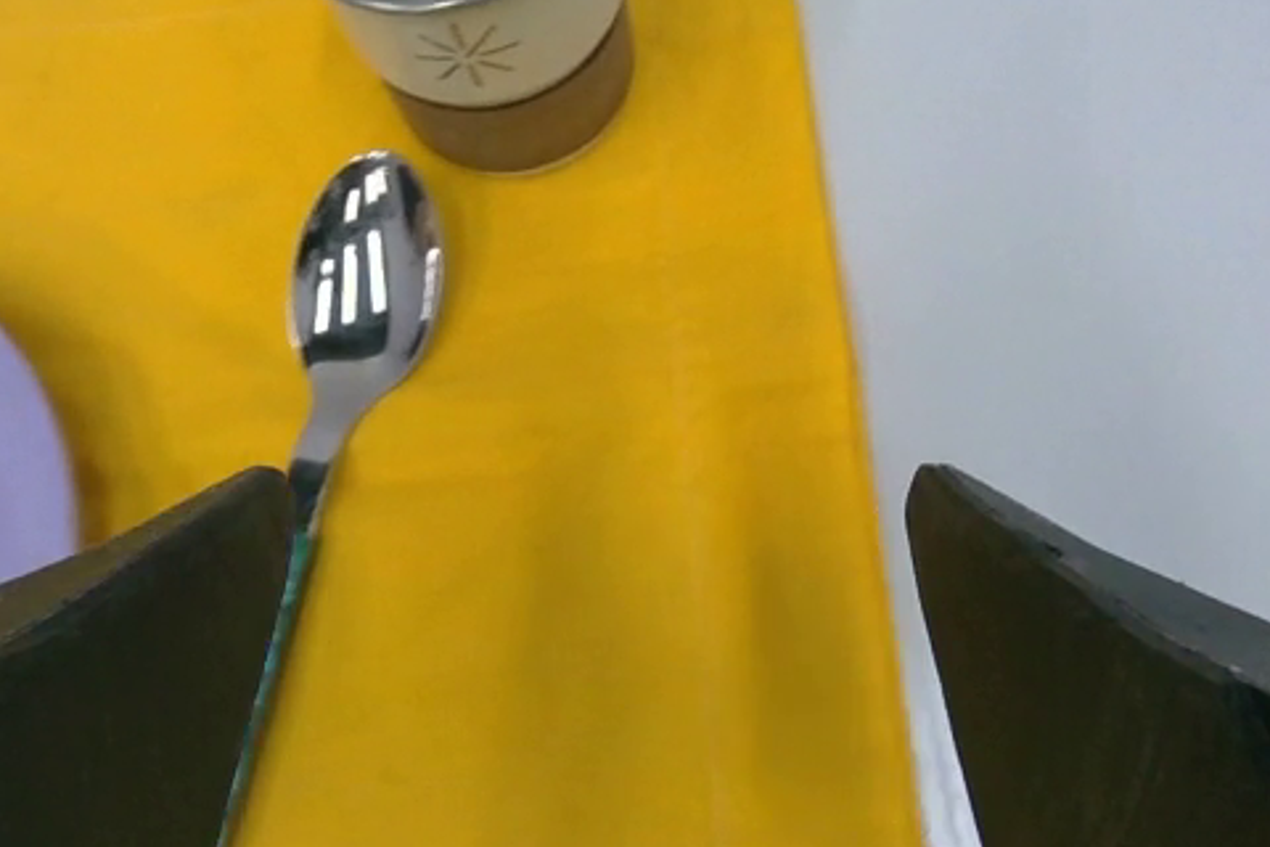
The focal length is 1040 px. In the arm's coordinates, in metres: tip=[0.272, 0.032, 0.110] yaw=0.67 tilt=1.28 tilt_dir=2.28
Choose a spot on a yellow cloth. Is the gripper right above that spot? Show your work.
Yellow cloth: at (591, 729)
Going straight down, the gripper lands at: (650, 607)
Gap right in the picture ~ -0.013 m
Gap up in the picture ~ -0.026 m
Picture right, in the arm's axes = (cos(yaw), sin(yaw)) = (cos(0.67), sin(0.67)) = (0.784, 0.621)
Picture up, in the arm's axes = (-sin(yaw), cos(yaw)) = (-0.621, 0.784)
Move = gap right * picture right + gap up * picture up = -0.013 * (0.784, 0.621) + (-0.026) * (-0.621, 0.784) = (0.006, -0.028) m
Target = tip + move = (0.272, 0.032) + (0.006, -0.028) = (0.278, 0.004) m
Distance to move = sqrt(0.006**2 + (-0.028)**2) = 0.029 m
Lined up (within 0.02 m)? 0.029 >= 0.02, so no
